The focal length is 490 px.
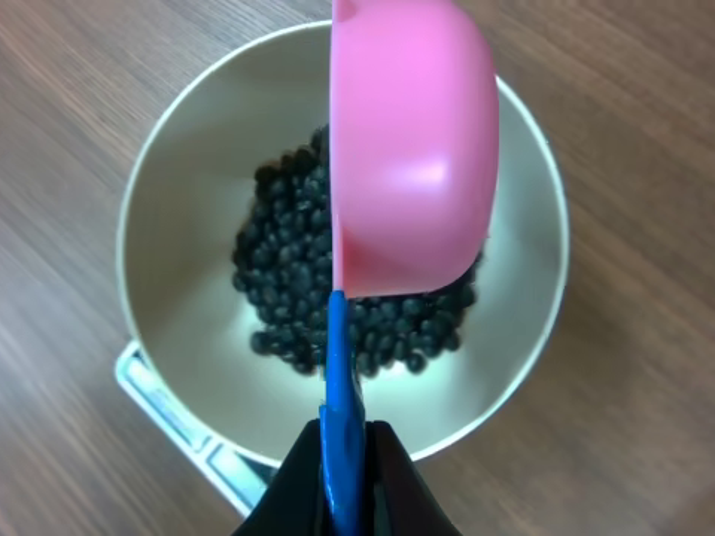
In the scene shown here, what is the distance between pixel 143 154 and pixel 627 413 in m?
0.258

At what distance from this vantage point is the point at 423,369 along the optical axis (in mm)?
220

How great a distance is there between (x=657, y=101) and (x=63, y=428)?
398mm

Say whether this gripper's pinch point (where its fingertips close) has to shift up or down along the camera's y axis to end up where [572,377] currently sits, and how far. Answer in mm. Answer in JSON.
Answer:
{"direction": "down", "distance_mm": 22}

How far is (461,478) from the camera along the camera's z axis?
25.7 cm

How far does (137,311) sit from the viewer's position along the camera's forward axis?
19.0cm

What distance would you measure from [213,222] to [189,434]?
12.3 cm

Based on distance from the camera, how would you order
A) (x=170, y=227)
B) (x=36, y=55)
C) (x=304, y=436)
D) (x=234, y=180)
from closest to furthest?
(x=304, y=436), (x=170, y=227), (x=234, y=180), (x=36, y=55)

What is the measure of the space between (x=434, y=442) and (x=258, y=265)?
0.119m

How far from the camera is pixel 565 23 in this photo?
269 mm

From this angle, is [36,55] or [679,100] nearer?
[679,100]

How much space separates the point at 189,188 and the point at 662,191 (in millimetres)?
237

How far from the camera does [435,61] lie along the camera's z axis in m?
0.103

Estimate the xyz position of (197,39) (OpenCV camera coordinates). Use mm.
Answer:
(-105, -149, 312)

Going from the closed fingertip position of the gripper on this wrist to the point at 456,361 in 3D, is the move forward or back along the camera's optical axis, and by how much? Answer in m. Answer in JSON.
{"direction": "forward", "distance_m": 0.117}

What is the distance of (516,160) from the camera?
0.599 ft

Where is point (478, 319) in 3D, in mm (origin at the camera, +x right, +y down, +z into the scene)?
(54, 23, 215)

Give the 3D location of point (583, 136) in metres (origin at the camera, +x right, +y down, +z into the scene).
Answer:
(0.122, -0.071, 0.262)

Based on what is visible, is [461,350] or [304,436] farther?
[461,350]

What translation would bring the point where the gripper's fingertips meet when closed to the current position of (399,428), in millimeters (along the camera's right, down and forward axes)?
(18, 27, 93)

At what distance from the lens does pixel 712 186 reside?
0.813ft

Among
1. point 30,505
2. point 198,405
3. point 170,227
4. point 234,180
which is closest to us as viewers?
point 198,405

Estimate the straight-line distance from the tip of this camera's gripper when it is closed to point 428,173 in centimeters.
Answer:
5.7

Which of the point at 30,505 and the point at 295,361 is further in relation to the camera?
the point at 30,505

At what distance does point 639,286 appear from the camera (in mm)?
249

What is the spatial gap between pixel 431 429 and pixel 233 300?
11.7 centimetres

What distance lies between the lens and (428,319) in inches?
8.73
